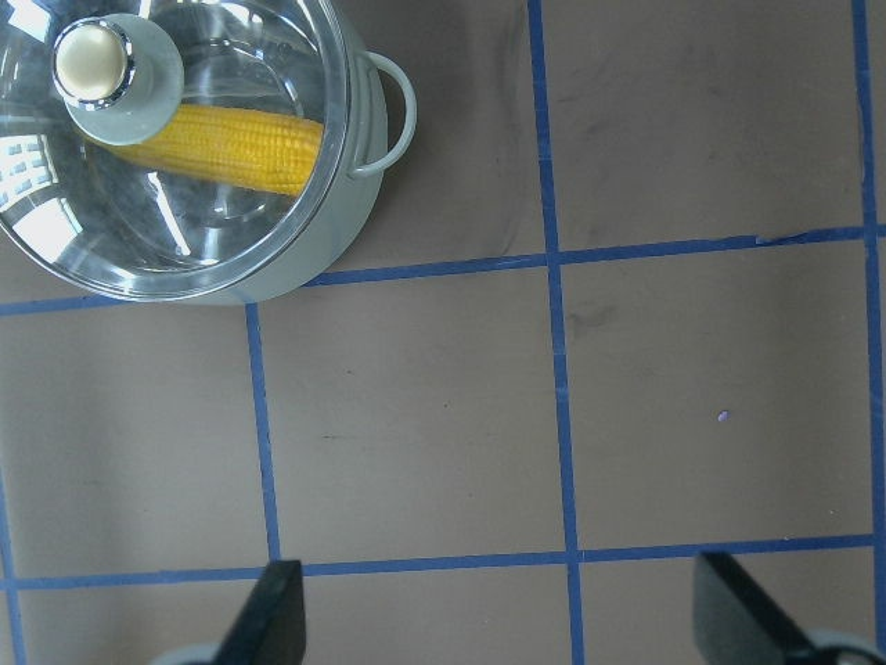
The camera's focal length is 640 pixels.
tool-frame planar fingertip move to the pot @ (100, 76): left by 0.184 metres; up by 0.170 metres
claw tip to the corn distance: 0.335 metres
